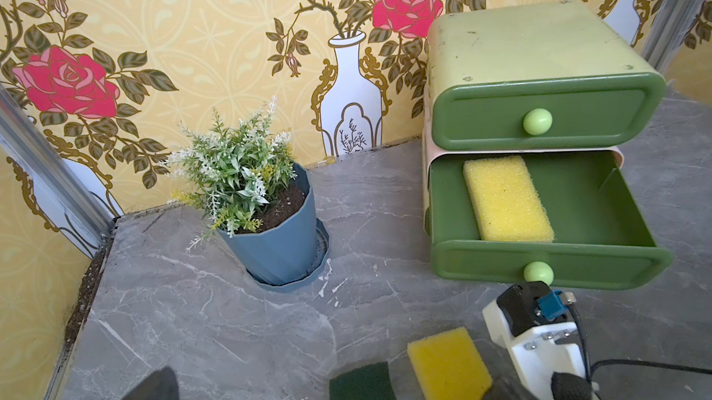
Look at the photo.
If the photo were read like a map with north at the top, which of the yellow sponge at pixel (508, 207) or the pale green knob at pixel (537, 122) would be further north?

The pale green knob

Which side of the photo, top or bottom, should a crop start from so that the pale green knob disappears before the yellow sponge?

Top

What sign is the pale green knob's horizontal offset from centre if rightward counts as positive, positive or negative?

Positive

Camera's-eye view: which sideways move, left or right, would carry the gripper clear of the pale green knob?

Left

